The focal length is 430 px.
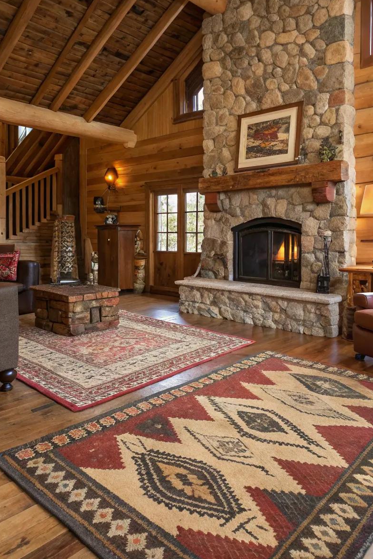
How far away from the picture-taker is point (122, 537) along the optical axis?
5.17ft

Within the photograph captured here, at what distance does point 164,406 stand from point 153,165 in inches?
209

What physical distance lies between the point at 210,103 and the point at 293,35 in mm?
1417

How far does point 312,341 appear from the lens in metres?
4.32

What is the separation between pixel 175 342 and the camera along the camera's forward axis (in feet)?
13.6

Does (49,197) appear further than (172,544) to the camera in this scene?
Yes

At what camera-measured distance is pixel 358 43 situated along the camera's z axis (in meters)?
4.74

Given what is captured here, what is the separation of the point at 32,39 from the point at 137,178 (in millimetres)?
2732

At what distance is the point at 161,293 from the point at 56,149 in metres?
4.30

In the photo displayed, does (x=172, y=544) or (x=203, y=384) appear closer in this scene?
(x=172, y=544)

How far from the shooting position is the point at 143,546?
153 centimetres

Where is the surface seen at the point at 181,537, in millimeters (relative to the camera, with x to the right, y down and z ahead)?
(-20, 916, 1574)

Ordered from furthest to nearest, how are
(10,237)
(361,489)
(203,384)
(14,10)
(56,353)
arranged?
(10,237) > (14,10) > (56,353) > (203,384) > (361,489)

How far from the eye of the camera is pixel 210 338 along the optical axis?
14.2 ft

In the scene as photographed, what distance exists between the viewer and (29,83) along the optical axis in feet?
19.7

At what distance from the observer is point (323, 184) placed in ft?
15.2

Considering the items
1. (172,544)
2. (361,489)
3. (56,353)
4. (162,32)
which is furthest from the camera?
(162,32)

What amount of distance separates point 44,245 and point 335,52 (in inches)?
249

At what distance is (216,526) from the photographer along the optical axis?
1.64m

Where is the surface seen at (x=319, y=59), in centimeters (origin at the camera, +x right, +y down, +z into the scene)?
(153, -254, 477)

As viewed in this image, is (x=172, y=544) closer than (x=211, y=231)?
Yes

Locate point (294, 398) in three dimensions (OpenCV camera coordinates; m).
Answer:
(0.70, 0.77, 2.82)

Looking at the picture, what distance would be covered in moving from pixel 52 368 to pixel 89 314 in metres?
1.12
